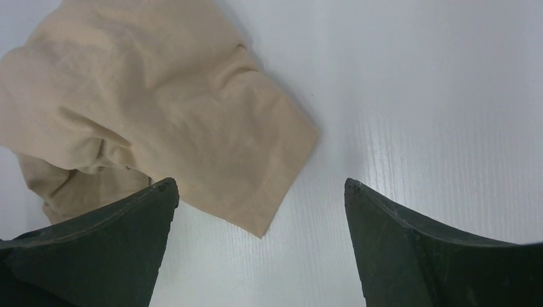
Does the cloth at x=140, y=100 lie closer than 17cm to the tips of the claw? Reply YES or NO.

YES.

